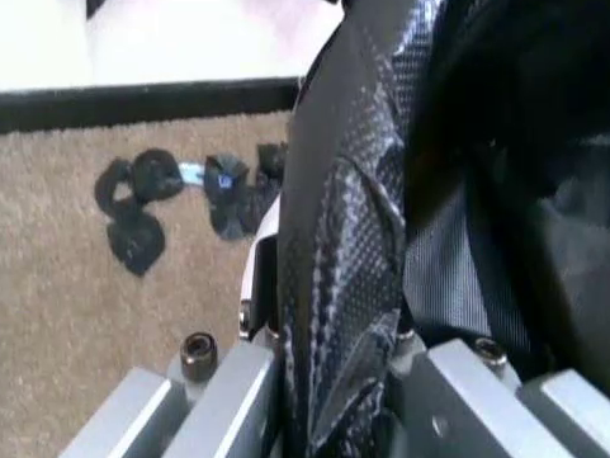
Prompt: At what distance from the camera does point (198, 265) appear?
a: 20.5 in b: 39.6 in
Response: a

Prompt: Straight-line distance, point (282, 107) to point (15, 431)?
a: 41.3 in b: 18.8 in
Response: b

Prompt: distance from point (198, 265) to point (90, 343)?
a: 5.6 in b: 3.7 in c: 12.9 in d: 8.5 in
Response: a

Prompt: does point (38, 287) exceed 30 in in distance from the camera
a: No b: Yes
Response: a

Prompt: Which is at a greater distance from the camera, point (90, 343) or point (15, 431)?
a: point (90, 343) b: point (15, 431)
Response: a

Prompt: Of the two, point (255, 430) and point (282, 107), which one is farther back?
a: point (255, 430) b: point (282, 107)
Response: b

